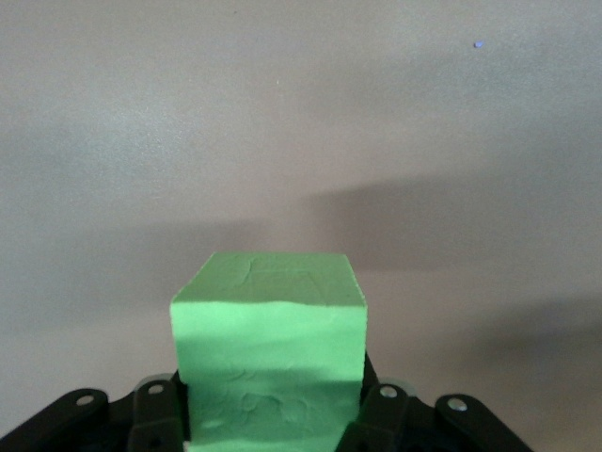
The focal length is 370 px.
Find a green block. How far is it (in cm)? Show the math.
Location: (268, 325)
Edges: (177, 352), (364, 352)
Size in the image = 364 - 177 = 187 px
Real size ≈ 5.9 cm
Distance = focal length · real size / size in the image = 370 · 5.9 / 187 = 11.7 cm
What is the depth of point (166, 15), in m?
0.23
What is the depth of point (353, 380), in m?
0.12
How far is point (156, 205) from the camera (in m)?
0.27
